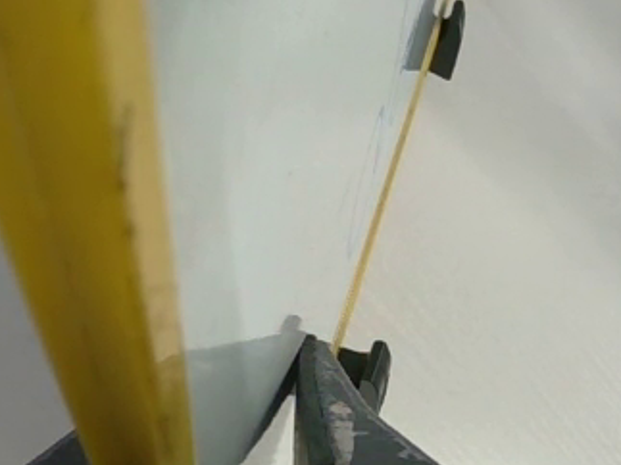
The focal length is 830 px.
The range from the camera to the point at 498,416 is 12.6 inches.
The vector from the point at 464,375 to the point at 481,133 has a length of 4.4 inches.
The estimated depth of the point at 14,448 from the camera is 7.8 inches.
The distance between the lens and the point at 568,329 is 14.5 inches.
Along the camera's viewing axis, the point at 527,456 is 12.8 inches out.
Out of the point at 464,375 and the point at 531,72, the one further from the camera is the point at 531,72.
The estimated depth of the point at 481,133 from the camera is 14.5 inches.
